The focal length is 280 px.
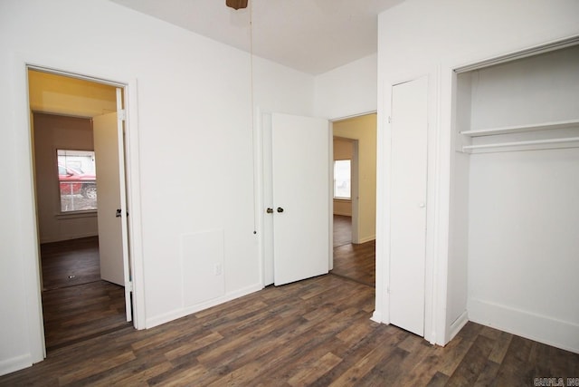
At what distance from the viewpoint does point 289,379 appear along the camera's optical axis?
188 cm

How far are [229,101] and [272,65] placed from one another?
0.84 m

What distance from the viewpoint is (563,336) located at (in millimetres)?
2152

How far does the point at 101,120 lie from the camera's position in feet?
11.6

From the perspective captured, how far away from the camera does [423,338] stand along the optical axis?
232 centimetres

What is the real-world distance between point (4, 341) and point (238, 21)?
3.14 meters

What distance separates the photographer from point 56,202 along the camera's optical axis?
625 centimetres

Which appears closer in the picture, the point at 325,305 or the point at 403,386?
the point at 403,386

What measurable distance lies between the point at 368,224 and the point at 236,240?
11.3ft

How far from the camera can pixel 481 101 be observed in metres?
2.50

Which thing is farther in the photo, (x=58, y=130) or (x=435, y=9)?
(x=58, y=130)

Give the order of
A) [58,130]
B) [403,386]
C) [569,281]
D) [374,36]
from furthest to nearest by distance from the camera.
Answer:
[58,130]
[374,36]
[569,281]
[403,386]

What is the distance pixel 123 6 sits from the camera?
7.73 ft

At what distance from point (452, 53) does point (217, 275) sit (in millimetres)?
2978

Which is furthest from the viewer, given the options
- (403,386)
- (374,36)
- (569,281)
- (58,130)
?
(58,130)

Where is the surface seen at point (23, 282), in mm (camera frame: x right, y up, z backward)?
(-1935, -644, -2004)

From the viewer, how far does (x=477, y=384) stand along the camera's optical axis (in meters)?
1.80

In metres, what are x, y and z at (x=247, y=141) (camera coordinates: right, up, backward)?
(-0.50, 0.61, -3.27)

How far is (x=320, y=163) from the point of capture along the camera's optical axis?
12.4ft

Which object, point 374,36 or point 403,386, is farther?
point 374,36

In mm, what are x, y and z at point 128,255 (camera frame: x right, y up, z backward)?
(-1560, -598, -2680)

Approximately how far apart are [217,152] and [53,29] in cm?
157

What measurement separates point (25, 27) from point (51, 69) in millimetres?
281
